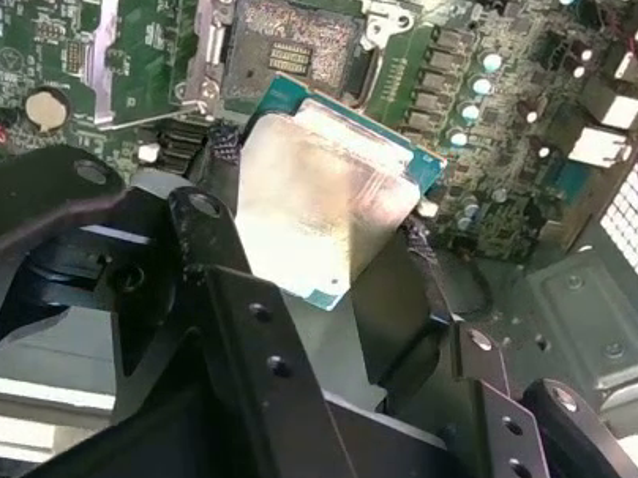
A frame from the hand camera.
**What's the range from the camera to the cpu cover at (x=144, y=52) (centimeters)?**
29.4

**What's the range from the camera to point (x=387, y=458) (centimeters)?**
8.1

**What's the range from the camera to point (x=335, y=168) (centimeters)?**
14.1

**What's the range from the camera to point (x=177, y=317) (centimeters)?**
9.1

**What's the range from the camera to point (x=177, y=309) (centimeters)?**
9.2

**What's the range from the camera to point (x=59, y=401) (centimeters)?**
21.4

